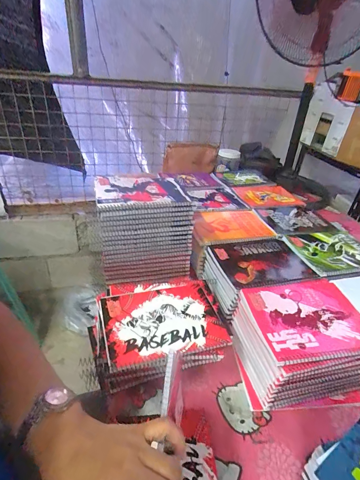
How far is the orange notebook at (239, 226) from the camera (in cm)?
75.7
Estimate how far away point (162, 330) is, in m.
0.486
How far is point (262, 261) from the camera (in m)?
0.624
